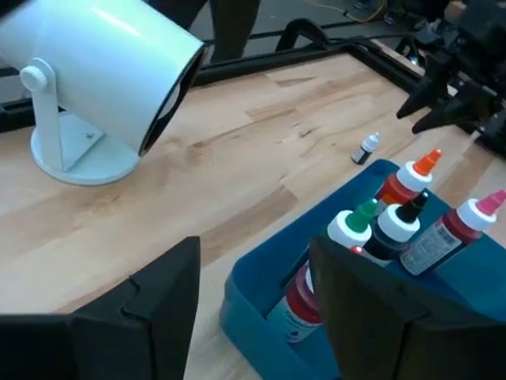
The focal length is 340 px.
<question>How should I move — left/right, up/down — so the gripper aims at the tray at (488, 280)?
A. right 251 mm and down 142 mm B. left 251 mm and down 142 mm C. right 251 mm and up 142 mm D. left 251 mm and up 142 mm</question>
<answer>A.</answer>
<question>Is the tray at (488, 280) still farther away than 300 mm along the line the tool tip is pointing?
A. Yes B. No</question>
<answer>B.</answer>
